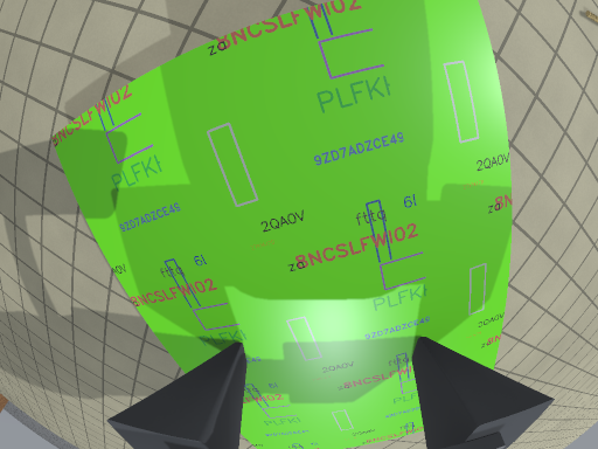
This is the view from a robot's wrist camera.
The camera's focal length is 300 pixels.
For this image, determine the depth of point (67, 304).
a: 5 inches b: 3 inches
a: 5 inches

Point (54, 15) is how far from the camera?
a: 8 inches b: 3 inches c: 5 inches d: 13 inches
b: 3 inches

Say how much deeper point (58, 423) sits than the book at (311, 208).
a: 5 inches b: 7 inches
a: 5 inches

